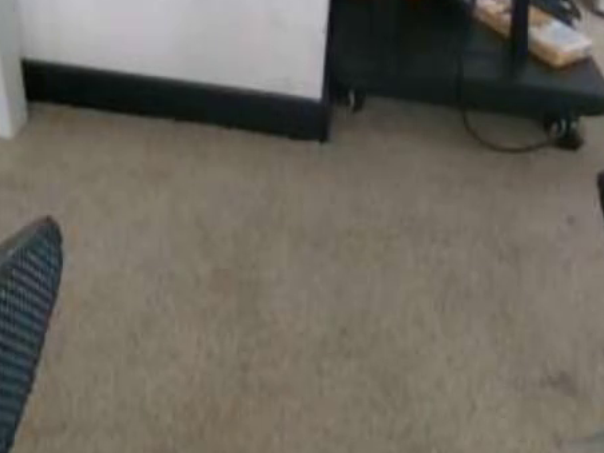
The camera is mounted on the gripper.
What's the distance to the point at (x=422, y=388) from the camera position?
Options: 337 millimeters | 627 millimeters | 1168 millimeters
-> 627 millimeters
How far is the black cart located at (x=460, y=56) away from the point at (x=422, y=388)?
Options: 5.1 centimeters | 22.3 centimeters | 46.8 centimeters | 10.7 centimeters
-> 46.8 centimeters
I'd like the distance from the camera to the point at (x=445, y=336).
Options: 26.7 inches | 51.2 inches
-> 26.7 inches
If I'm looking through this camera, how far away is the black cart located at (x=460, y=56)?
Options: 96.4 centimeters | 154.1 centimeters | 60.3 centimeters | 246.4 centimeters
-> 96.4 centimeters
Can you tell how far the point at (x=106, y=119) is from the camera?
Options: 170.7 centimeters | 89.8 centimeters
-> 89.8 centimeters
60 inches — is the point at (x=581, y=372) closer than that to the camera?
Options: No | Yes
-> Yes
